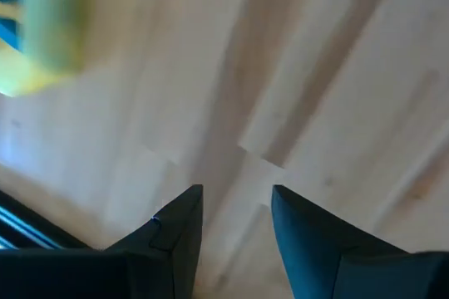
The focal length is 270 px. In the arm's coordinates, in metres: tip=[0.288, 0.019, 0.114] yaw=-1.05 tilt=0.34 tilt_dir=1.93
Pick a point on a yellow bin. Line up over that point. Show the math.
Yellow bin: pixel (33, 41)
Going straight down, the gripper lands at: (280, 134)
Error right in the picture: about -0.196 m
Error up in the picture: about 0.074 m
Picture right, in the arm's axes = (cos(yaw), sin(yaw)) = (cos(-1.05), sin(-1.05)) = (0.498, -0.867)
Picture up, in the arm's axes = (-sin(yaw), cos(yaw)) = (0.867, 0.498)
Move = error right * picture right + error up * picture up = -0.196 * (0.498, -0.867) + 0.074 * (0.867, 0.498) = (-0.033, 0.207) m
Goal = tip + move = (0.288, 0.019) + (-0.033, 0.207) = (0.255, 0.226) m
Length of the move = sqrt((-0.033)^2 + 0.207^2) = 0.210 m
Lined up before moving (within 0.02 m)? 0.210 >= 0.02, so no
